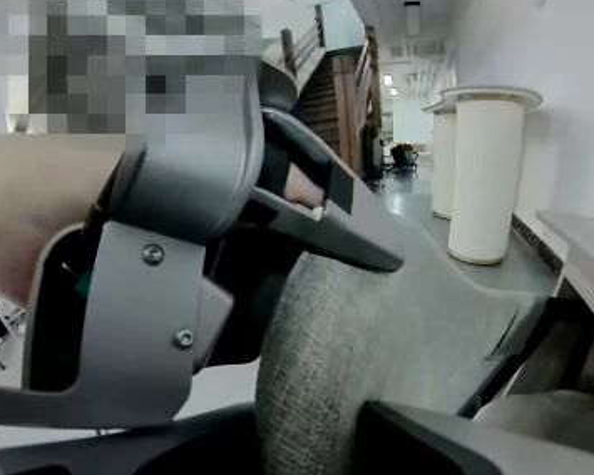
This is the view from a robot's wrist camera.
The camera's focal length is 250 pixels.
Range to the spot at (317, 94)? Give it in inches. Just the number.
157.6

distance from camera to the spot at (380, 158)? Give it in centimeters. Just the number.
354.9

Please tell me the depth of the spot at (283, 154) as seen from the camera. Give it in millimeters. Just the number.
111

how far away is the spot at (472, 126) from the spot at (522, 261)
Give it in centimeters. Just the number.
66.7

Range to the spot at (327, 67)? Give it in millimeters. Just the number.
4584

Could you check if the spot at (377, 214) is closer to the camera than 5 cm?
No.

